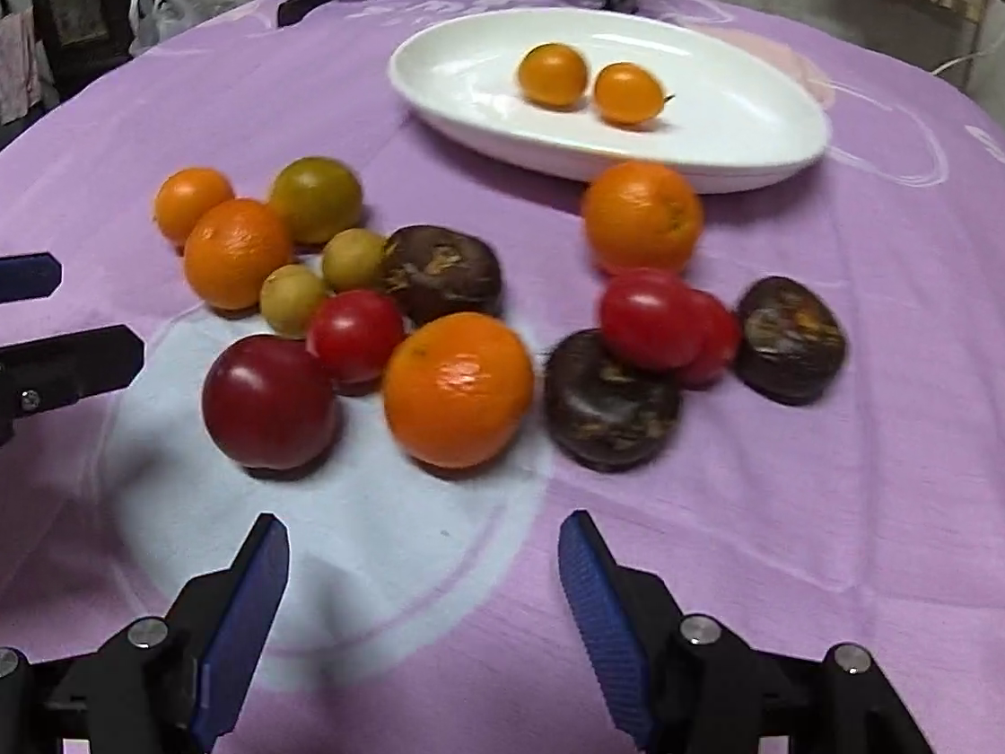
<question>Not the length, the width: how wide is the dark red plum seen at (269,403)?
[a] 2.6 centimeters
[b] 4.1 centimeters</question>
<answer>[b] 4.1 centimeters</answer>
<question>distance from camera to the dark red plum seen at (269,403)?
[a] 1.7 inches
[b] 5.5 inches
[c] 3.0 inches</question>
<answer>[b] 5.5 inches</answer>
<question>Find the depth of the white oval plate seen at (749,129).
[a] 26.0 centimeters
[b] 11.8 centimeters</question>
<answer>[a] 26.0 centimeters</answer>
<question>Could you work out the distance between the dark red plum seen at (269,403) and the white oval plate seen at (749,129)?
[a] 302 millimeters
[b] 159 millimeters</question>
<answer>[a] 302 millimeters</answer>
